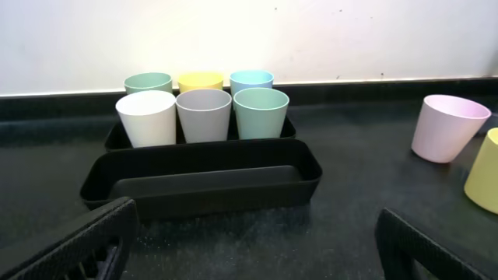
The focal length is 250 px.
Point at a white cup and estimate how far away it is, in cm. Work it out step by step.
Location: (156, 127)
Edge pixels: (122, 121), (175, 116)
Size in pixels = sqrt((175 - 122)**2 + (121 - 116)**2) = 53 px
Actual size ~ 6.9 cm
Distance from the camera = focal length * actual size / size in pixels = 250 * 6.9 / 53 = 32.5 cm
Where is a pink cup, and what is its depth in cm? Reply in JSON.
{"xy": [454, 116], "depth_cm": 34.7}
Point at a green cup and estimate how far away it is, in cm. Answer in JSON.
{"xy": [261, 102], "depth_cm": 41.4}
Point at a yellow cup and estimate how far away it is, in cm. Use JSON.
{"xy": [198, 80], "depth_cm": 47.3}
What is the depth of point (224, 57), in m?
0.495
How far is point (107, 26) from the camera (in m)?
0.444
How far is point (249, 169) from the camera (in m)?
0.361
